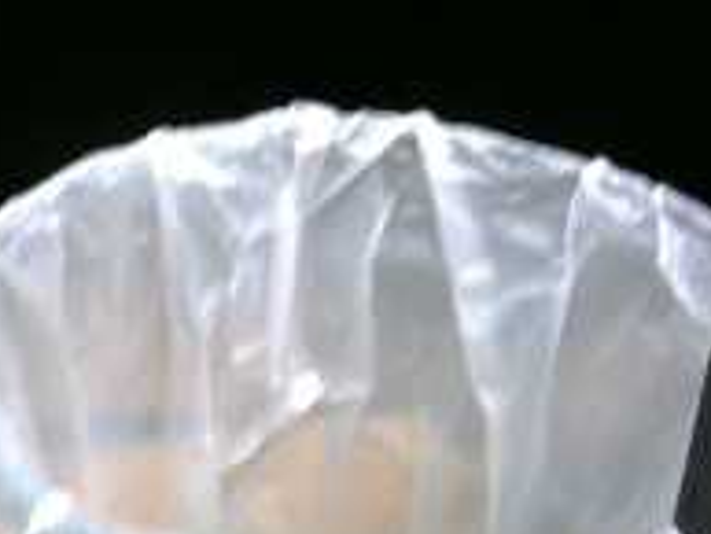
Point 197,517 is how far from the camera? 32.6 cm
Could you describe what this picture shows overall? A thin, see-through whitish plastic sheet, like a bag or bin liner, fills most of the view, with many folds and creases catching the light. A tan area shows faintly through its lower part. Behind it, the background is almost completely black.
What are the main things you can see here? Translucent plastic, a tan area behind it, dark background
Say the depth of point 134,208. 27.5 cm
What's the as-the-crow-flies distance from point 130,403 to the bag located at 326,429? 8.5 cm
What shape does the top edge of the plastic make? A wide, uneven arch
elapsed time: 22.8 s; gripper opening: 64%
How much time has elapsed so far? 22.8 s
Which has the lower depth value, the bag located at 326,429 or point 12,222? point 12,222
